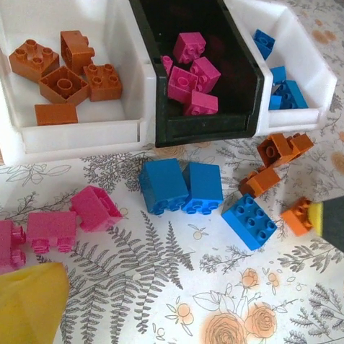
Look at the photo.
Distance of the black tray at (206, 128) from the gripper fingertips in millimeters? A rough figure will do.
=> 210
